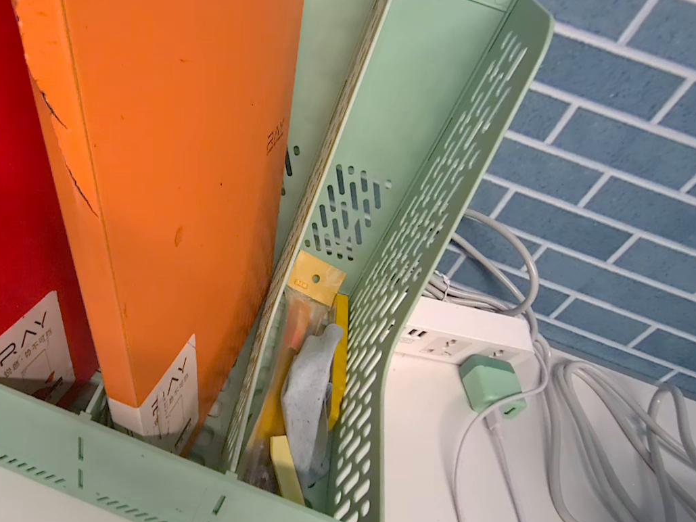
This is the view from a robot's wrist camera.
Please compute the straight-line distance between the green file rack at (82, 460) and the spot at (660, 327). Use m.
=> Close to 0.599 metres.
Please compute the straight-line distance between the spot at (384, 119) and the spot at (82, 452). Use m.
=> Close to 0.306 metres.
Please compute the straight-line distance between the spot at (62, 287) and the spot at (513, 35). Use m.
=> Close to 0.308 metres.
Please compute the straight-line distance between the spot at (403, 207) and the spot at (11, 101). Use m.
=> Close to 0.298 metres.
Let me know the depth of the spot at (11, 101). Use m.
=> It's 0.178 metres away.
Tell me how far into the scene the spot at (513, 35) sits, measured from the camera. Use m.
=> About 0.315 metres.
